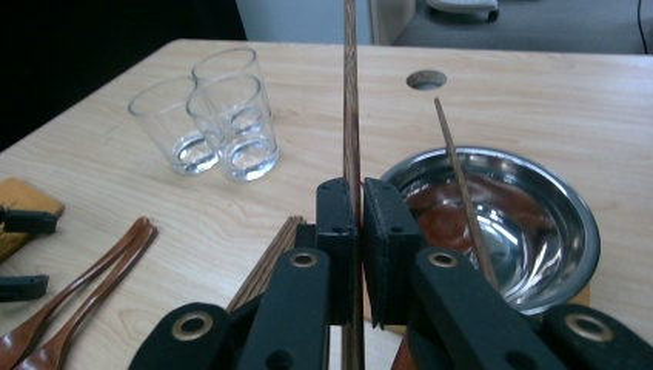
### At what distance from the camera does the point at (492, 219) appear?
About 25.2 cm

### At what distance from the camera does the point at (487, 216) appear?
About 25.4 cm

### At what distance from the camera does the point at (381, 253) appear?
About 7.6 cm

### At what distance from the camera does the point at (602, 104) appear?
About 33.4 cm

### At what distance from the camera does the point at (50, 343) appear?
About 24.7 cm

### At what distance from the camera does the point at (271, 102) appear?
About 45.3 cm

